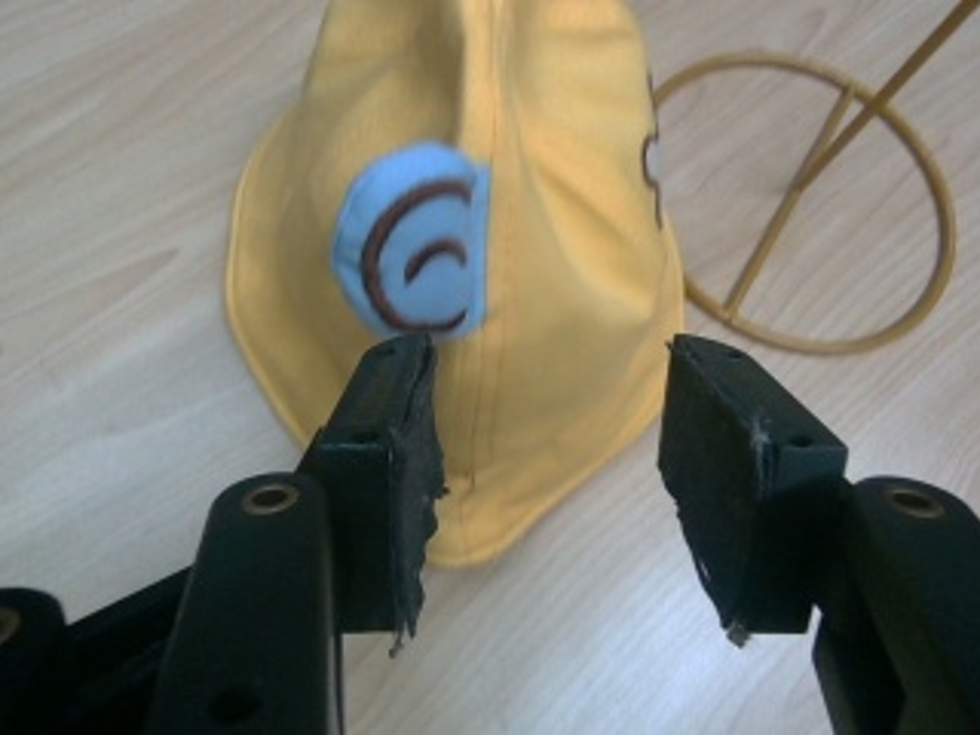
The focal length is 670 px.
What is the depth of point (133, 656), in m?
0.06
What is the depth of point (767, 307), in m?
0.29
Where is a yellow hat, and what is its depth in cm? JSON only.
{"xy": [448, 209], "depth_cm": 14.1}
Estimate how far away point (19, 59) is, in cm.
28.5
